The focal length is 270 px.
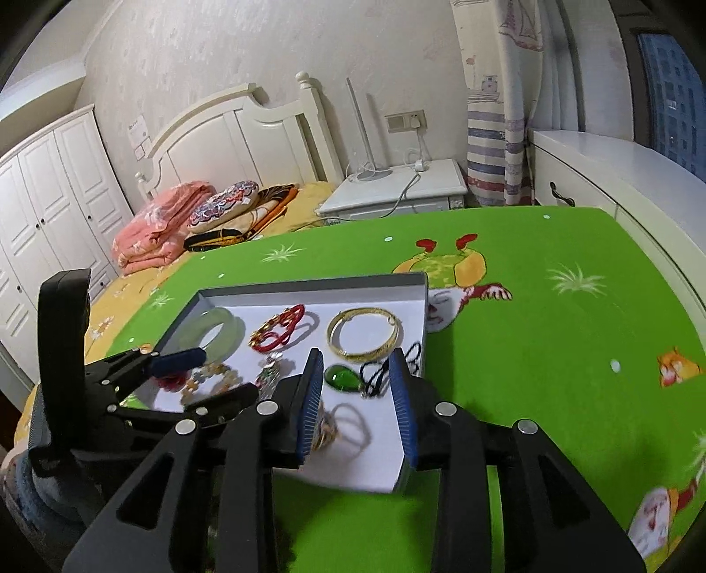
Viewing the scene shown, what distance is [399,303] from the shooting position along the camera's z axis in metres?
0.240

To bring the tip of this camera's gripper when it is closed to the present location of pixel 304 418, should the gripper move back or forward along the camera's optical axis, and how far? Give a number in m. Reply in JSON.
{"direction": "back", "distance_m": 0.051}

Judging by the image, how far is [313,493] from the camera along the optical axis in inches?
5.34

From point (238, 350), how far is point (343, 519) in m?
0.190

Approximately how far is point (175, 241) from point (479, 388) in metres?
1.414

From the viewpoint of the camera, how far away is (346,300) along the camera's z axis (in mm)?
259

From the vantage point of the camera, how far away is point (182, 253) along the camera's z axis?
1155 millimetres

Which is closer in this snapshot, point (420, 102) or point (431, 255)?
point (431, 255)

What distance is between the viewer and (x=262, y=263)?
15.44 inches

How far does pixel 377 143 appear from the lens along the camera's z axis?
43.52 inches

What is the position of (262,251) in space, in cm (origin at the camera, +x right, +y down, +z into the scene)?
(-15.3, -6.7, 43.0)

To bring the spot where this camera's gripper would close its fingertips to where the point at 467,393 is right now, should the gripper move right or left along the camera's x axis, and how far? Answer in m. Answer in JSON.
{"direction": "right", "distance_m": 0.074}

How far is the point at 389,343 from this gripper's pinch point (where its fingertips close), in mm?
80

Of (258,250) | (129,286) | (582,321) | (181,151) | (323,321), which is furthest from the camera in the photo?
(181,151)

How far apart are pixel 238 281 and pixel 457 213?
0.325 meters

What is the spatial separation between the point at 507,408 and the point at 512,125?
660 millimetres

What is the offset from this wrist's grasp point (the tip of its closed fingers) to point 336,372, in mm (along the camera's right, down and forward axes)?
(-15, 24, 70)

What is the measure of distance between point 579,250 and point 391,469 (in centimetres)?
29.0

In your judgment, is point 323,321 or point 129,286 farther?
point 129,286

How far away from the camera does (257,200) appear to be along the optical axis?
1125mm

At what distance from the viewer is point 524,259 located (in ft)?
0.795

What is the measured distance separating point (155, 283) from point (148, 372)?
43.72 inches

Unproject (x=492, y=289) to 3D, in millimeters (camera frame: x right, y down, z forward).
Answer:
(124, -1, 225)

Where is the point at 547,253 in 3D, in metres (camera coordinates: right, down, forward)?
(0.207, -0.041, 0.238)

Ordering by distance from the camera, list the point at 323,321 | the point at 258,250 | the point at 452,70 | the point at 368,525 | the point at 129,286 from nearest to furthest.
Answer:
1. the point at 368,525
2. the point at 323,321
3. the point at 258,250
4. the point at 452,70
5. the point at 129,286

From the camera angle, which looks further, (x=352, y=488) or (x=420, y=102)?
(x=420, y=102)

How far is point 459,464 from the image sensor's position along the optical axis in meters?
0.054
